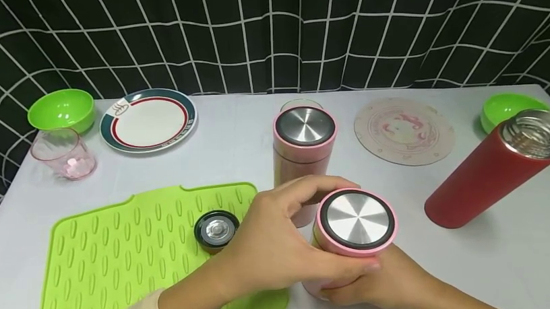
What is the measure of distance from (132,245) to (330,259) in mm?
336

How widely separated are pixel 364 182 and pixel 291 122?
0.263 meters

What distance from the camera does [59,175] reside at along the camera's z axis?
0.539m

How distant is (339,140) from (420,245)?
239 mm

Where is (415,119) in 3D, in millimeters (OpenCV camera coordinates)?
(263, -73, 612)

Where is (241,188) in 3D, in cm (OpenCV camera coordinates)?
(-5.5, 6.1, 52.1)

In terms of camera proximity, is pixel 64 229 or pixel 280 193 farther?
pixel 64 229

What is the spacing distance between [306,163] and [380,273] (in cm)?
14.9

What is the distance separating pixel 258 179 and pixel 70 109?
0.384 m

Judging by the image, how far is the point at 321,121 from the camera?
31.9 centimetres

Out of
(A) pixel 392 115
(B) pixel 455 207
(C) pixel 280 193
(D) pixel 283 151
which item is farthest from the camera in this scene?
(A) pixel 392 115

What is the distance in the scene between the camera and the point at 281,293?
0.403 metres

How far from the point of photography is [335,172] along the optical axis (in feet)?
1.807

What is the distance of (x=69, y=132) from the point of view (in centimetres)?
53.4

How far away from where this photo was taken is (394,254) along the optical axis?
351 millimetres

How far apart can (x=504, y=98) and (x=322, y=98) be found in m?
0.309

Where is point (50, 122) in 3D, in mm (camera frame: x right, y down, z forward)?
(-402, -64, 571)

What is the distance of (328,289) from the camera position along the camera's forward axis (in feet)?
1.160

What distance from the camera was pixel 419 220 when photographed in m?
0.493

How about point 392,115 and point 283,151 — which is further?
point 392,115

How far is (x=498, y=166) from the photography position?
1.217 feet

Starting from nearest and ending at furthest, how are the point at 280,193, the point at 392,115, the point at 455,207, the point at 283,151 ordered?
the point at 280,193
the point at 283,151
the point at 455,207
the point at 392,115

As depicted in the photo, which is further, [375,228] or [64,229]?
[64,229]
